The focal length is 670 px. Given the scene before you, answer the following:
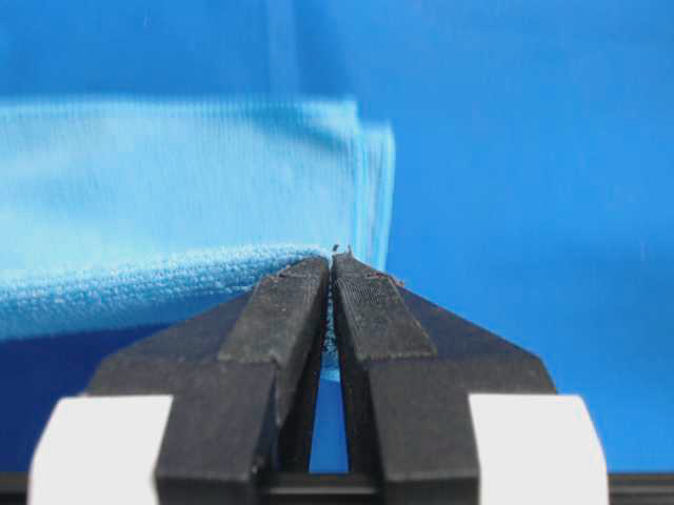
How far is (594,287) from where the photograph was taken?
0.695 ft

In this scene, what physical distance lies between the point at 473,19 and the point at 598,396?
138mm

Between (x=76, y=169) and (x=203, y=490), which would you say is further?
(x=76, y=169)

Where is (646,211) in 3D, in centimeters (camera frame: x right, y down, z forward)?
(10.6, -1.2, 22.1)

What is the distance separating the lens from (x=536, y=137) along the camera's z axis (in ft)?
0.750

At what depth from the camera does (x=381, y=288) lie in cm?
12.0

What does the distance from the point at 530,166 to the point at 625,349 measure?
0.066 metres

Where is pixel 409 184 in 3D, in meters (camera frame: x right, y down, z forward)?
(0.027, -0.021, 0.219)

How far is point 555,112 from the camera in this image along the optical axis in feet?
0.764

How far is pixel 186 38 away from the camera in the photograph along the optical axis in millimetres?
232

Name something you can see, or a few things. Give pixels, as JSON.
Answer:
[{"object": "towel", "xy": [159, 210]}]

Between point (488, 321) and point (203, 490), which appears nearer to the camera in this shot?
point (203, 490)

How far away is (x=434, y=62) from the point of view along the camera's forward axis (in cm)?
23.6

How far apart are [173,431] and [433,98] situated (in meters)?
0.185

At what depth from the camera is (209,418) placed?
0.070 meters

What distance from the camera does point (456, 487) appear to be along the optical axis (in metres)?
0.063
